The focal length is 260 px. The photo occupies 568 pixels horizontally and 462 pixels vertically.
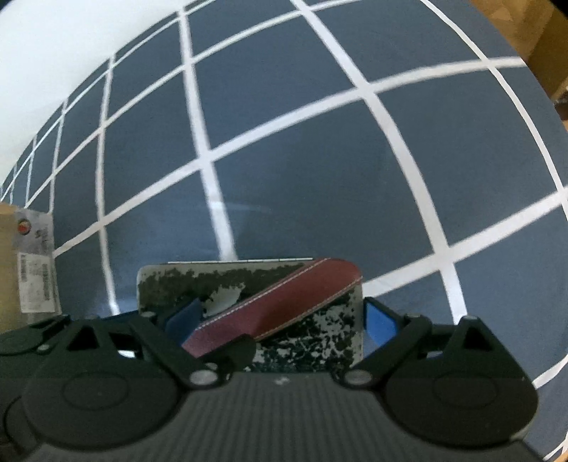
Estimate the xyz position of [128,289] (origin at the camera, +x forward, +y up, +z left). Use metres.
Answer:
(0.228, -0.052, 0.152)

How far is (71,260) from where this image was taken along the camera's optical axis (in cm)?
26.8

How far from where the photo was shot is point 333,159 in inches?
7.41

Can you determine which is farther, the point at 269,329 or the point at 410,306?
the point at 410,306

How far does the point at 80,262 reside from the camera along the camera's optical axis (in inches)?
10.26

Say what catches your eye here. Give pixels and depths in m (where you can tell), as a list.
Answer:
- printed label [32,263]
- grid cloth [301,160]: 0.195 m

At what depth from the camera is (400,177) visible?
0.566ft

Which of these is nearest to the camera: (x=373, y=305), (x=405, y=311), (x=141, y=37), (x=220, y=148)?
(x=373, y=305)

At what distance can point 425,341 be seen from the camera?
7.5 cm

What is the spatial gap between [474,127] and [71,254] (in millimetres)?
466

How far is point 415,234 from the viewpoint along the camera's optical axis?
0.542ft

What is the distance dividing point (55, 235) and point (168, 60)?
0.300 m

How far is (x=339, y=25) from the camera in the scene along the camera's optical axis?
0.204 meters

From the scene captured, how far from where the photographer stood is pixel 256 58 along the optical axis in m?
0.223

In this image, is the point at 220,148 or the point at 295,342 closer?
the point at 295,342

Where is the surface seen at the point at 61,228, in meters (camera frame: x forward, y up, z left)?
(0.286, 0.013, 0.318)

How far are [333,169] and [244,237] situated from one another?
3.29 inches

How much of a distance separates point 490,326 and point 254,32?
360 millimetres
